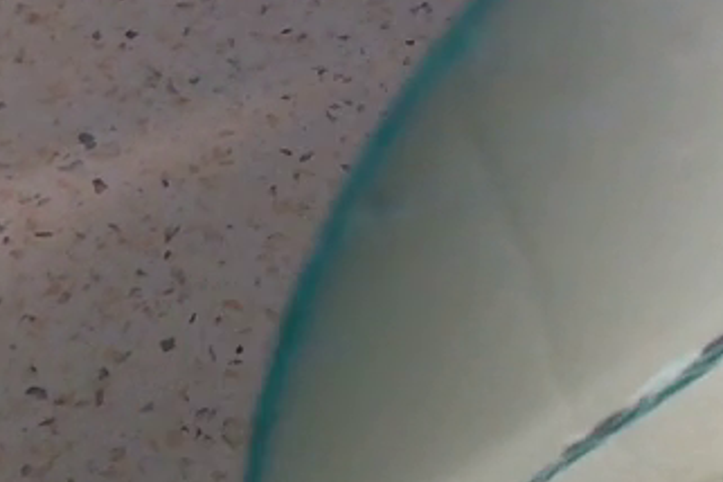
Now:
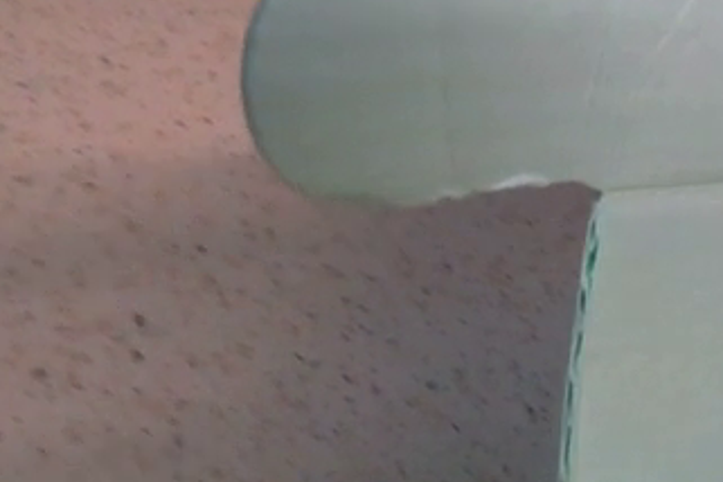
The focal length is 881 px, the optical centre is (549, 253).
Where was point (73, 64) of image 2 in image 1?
out of view
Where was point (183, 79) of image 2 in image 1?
out of view
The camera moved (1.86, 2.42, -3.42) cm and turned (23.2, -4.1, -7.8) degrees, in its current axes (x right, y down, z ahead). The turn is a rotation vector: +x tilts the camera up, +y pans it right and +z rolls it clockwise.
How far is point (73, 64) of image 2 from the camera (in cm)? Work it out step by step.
Match in image 1: out of view, so can't triangulate
Depth by eye: about 29.9 cm
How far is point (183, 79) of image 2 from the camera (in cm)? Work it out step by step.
Match in image 1: out of view, so can't triangulate
Depth by eye: about 30.5 cm
